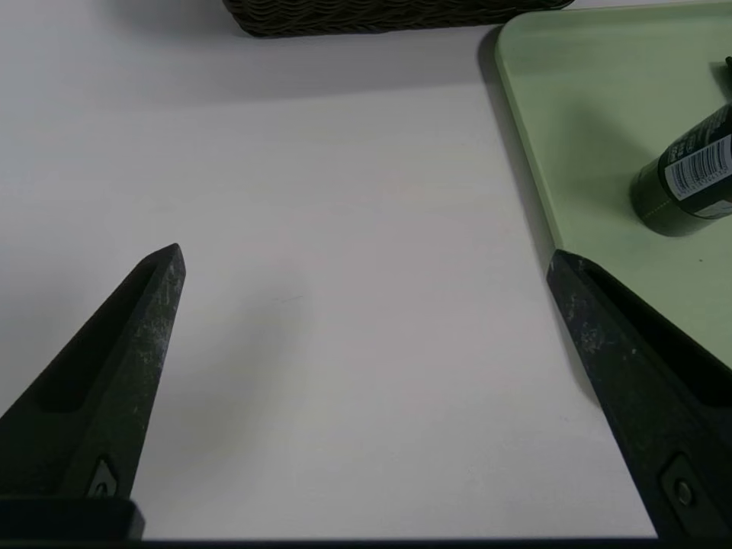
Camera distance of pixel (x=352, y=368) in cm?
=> Approximately 25.1 centimeters.
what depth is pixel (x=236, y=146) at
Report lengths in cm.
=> 28.7 centimeters from the camera.
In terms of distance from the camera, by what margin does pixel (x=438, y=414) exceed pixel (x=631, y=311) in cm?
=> 14.7 centimeters more distance.
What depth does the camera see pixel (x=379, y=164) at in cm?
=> Close to 29.5 centimeters.
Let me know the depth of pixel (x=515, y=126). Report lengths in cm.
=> Somewhere near 31.8 centimeters.
